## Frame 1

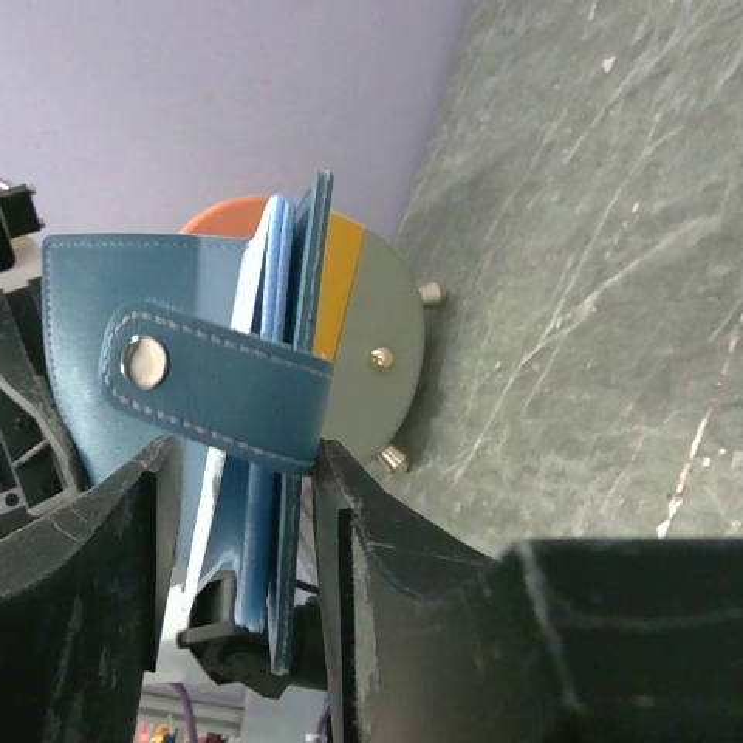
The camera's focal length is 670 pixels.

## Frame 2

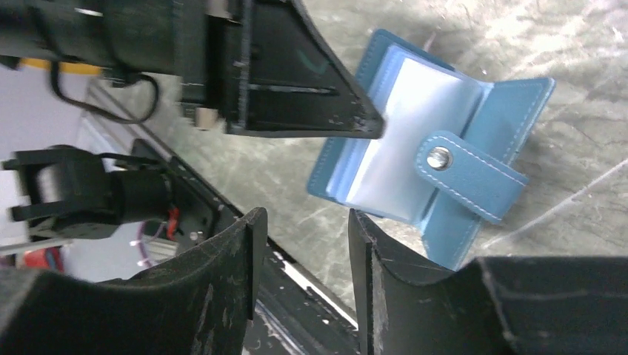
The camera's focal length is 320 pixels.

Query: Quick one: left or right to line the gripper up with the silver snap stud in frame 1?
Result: Left.
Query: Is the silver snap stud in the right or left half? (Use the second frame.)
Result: Right.
